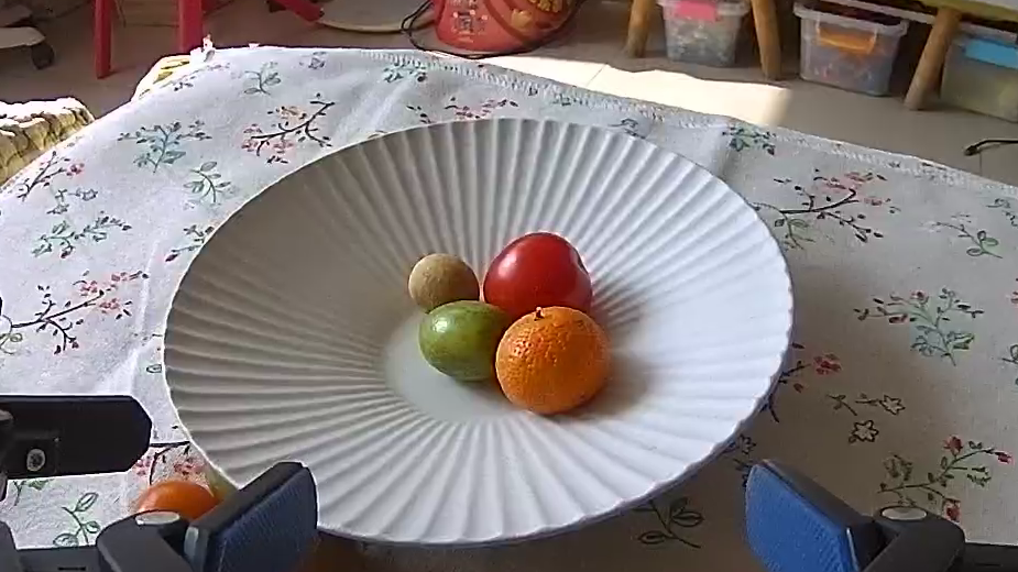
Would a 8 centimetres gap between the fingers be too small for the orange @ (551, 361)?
no
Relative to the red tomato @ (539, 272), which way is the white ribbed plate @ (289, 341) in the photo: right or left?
left
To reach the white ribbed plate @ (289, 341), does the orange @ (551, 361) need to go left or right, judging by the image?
left
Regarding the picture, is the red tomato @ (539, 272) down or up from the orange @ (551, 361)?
up
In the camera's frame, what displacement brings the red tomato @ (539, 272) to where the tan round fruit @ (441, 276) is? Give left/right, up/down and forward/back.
left: 3.5 centimetres; down: 0.1 centimetres; forward: 1.6 centimetres
